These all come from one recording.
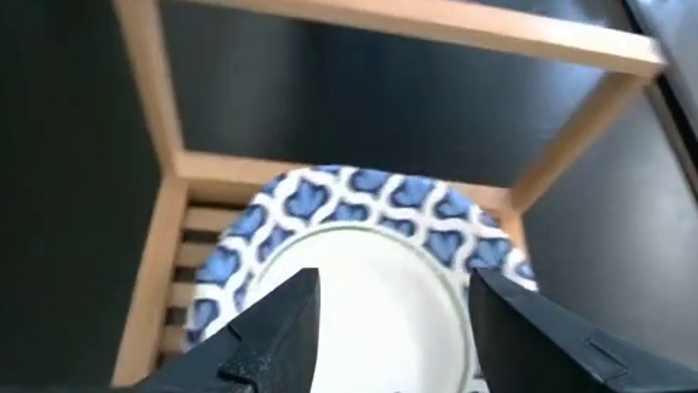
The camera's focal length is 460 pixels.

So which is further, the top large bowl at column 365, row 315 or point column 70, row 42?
point column 70, row 42
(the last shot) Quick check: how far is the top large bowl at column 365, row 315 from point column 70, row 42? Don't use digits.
thirty-two centimetres
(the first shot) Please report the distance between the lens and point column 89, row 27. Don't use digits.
thirty-nine centimetres
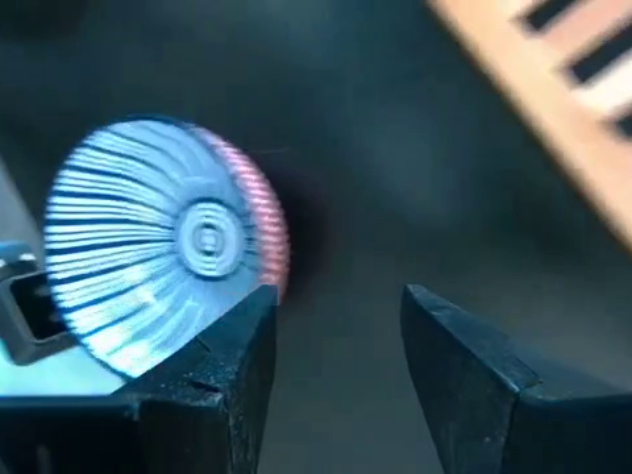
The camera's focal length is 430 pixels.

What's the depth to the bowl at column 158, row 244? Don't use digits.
twenty-two centimetres
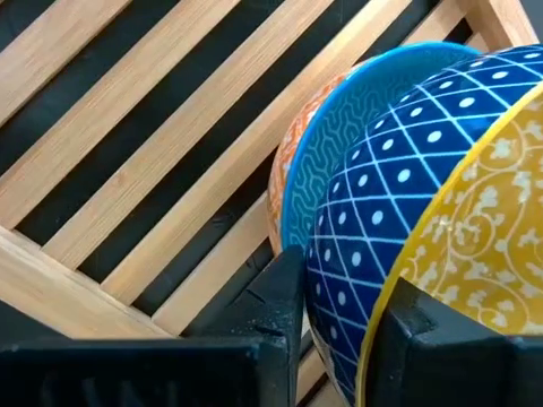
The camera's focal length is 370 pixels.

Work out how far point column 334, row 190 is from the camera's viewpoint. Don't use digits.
nine centimetres
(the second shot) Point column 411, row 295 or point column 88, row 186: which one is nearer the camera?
point column 411, row 295
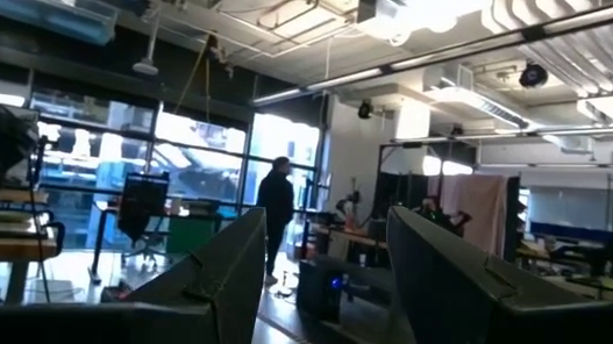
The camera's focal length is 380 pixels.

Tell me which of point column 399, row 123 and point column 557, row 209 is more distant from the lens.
point column 399, row 123
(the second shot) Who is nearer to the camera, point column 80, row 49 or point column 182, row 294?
point column 182, row 294
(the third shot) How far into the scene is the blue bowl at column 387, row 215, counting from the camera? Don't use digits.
seven centimetres
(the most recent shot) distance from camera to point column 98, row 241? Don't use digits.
three hundred sixty-eight centimetres
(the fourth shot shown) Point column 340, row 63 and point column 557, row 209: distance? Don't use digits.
two hundred eighty-nine centimetres
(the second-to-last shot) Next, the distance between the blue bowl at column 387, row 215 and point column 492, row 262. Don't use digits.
nine centimetres
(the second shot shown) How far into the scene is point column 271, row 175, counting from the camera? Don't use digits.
twenty-two centimetres
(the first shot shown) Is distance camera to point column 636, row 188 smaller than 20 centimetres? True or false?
false
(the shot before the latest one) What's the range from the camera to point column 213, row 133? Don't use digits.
sixteen centimetres
